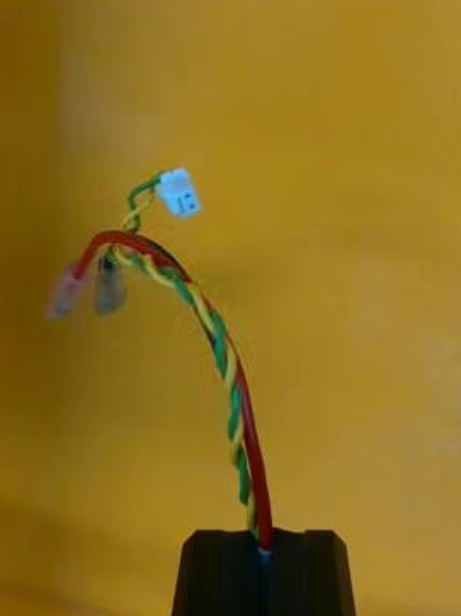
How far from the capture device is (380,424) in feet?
0.63

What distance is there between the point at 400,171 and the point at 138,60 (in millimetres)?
68

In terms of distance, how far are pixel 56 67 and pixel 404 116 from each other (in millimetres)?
85

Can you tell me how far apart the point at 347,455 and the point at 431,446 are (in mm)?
24

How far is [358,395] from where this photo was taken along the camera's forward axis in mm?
190

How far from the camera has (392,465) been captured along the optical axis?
0.655 feet

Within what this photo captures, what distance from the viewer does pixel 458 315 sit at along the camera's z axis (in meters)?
0.17

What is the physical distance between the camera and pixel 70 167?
0.17 m

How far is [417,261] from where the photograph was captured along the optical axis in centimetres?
16.6

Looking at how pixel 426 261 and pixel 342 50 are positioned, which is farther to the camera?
pixel 426 261

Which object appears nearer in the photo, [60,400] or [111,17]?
[111,17]

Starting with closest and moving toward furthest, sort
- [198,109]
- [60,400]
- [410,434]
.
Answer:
1. [198,109]
2. [410,434]
3. [60,400]

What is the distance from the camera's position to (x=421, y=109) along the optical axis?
0.15 meters

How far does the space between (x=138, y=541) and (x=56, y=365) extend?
0.07 metres

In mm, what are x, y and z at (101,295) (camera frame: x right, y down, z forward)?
(-36, -4, 193)

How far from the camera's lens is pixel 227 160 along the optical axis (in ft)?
0.54

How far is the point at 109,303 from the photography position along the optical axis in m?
0.19

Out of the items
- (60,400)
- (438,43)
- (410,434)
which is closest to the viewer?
(438,43)

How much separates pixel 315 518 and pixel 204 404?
0.170 ft

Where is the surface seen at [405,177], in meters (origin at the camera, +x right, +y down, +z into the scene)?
(0.042, -0.031, 0.155)

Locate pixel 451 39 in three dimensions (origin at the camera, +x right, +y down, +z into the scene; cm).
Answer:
(4.8, -5.8, 13.8)

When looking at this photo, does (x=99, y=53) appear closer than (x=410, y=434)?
Yes

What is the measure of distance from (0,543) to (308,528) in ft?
0.37
